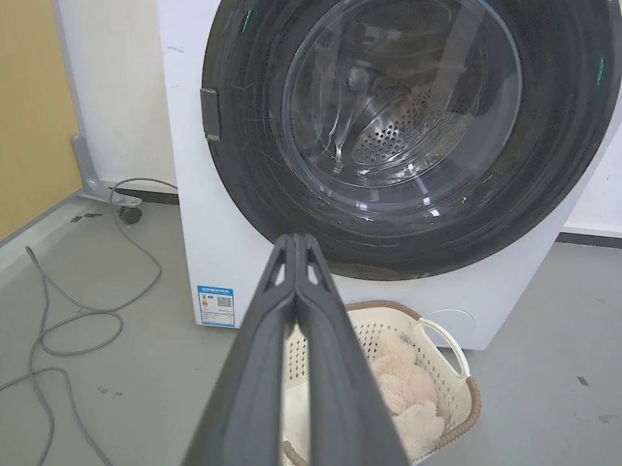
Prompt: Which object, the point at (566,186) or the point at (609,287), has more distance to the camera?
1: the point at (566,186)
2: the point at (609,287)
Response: 2: the point at (609,287)

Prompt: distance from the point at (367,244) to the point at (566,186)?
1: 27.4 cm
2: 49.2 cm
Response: 1: 27.4 cm

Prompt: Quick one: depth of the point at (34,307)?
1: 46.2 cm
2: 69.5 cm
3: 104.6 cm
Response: 2: 69.5 cm

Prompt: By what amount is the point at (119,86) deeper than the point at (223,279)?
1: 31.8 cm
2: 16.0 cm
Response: 1: 31.8 cm

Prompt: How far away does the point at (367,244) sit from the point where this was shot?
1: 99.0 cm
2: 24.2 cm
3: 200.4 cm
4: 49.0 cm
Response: 4: 49.0 cm

